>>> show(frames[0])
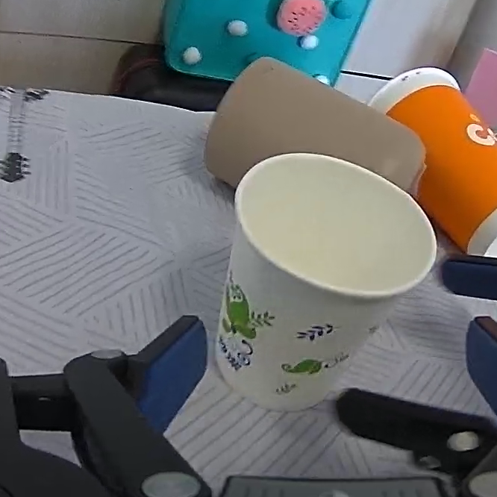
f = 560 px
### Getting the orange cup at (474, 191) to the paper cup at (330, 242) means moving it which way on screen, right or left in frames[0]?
left

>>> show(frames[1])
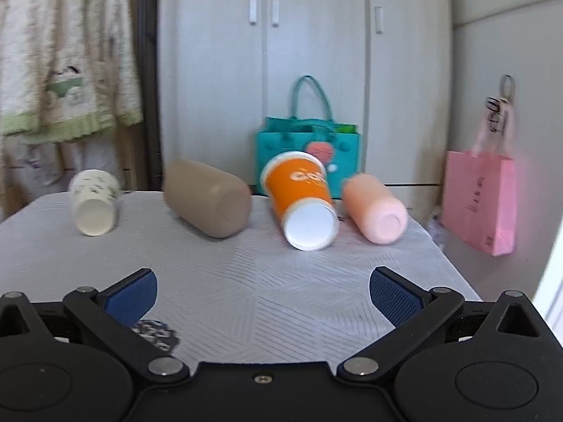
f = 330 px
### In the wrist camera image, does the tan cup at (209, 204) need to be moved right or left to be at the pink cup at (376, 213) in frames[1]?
right

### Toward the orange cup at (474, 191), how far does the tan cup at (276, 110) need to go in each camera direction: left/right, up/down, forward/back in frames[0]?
114 mm right, then 40 mm down, then 53 mm forward

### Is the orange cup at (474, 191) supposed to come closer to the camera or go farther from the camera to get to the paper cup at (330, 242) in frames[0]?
closer

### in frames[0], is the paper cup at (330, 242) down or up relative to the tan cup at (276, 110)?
down

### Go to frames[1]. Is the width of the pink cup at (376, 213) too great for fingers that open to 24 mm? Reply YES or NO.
YES

